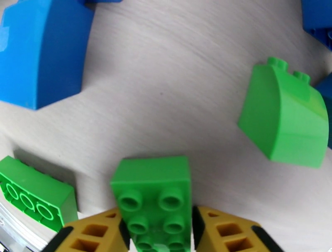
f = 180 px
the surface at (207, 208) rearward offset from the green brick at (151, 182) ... 2.2 cm
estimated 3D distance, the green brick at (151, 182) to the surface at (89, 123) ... 3.9 cm
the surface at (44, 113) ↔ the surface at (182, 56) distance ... 7.4 cm
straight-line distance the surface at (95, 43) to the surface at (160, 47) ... 2.7 cm
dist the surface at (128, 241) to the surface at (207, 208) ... 4.7 cm
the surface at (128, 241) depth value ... 7.7 cm
